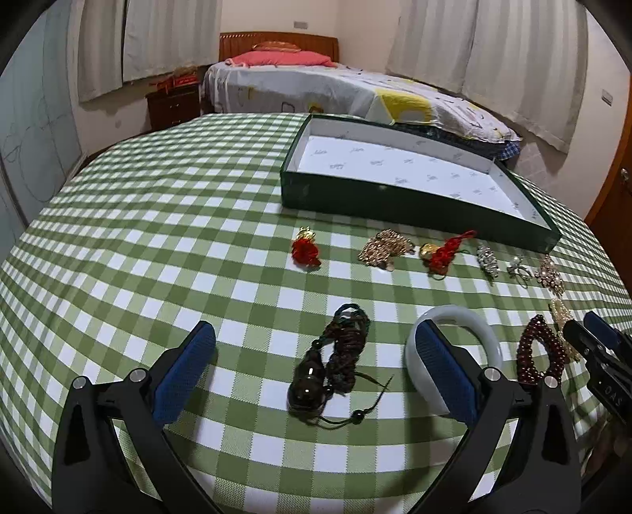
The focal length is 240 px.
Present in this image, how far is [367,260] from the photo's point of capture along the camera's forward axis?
17.1 centimetres

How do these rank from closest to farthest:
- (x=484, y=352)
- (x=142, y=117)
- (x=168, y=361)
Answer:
(x=168, y=361), (x=484, y=352), (x=142, y=117)

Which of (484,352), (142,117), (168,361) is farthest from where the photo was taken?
(142,117)

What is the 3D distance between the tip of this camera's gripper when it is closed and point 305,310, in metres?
0.01

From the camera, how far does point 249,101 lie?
104.6 centimetres

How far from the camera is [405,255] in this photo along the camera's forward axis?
180 mm

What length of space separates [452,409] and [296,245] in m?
0.13

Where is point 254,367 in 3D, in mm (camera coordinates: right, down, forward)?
(-32, 57, 113)

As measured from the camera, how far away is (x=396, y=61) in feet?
5.25

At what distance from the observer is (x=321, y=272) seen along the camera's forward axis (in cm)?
16.2

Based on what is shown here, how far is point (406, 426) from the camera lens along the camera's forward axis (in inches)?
3.72

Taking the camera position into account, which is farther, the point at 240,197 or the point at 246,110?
the point at 246,110

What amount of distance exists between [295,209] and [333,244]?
0.167 feet

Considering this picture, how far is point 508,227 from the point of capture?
0.19 m

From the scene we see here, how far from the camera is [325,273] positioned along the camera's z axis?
16.2 cm

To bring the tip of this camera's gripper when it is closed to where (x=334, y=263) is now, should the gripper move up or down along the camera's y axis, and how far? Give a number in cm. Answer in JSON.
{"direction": "up", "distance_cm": 2.9}

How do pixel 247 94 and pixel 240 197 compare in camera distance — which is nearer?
pixel 240 197

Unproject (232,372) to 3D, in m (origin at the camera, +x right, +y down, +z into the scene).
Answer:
(-0.043, 0.060, 0.109)

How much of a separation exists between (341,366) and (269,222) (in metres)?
0.12

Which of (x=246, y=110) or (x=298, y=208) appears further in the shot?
(x=246, y=110)

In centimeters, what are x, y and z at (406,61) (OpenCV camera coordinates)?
(77.9, -168.5, 151.3)

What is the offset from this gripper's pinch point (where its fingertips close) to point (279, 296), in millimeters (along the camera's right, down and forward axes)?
(-22, -10, 15)

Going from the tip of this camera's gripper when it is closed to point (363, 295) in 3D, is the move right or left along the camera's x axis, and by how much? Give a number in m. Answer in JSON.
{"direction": "right", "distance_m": 0.030}

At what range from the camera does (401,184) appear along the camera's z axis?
260mm

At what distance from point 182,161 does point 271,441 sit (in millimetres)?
321

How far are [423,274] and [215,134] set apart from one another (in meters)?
0.38

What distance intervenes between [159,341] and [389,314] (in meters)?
0.14
